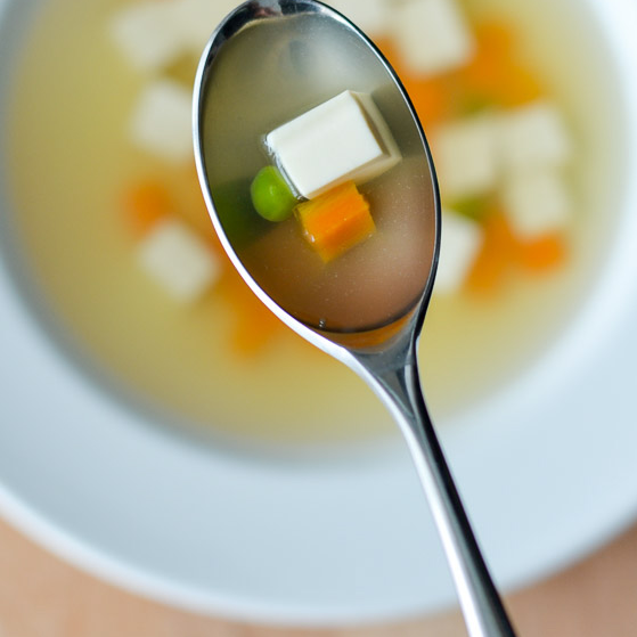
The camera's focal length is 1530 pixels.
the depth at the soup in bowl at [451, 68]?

37.6cm

